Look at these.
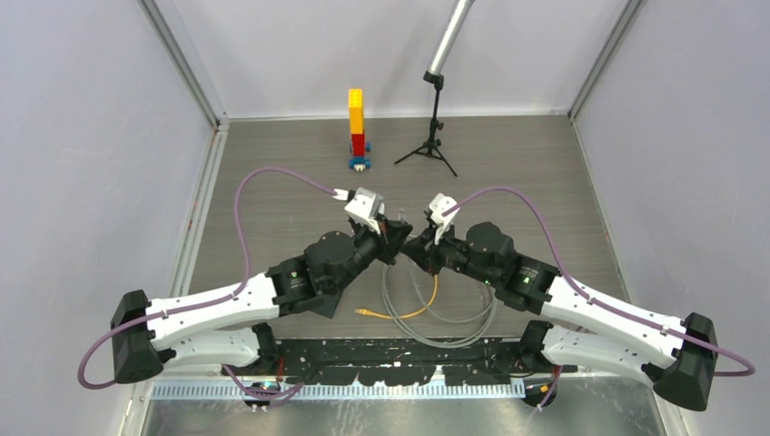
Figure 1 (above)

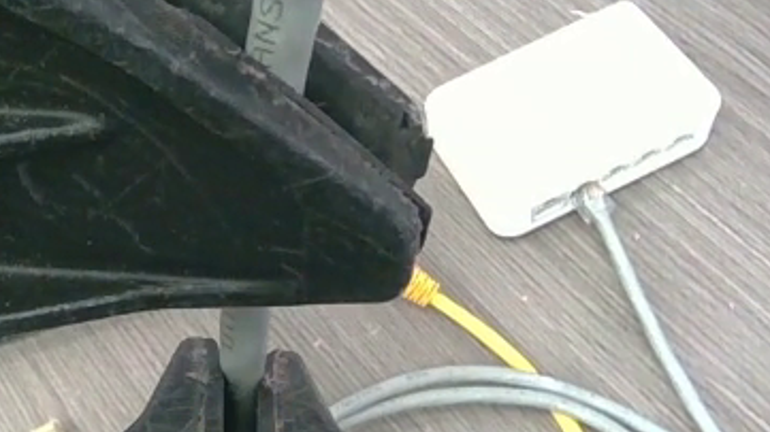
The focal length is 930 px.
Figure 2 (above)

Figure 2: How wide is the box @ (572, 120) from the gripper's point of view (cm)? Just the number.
7.2

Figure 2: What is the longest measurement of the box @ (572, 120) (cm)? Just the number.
10.7

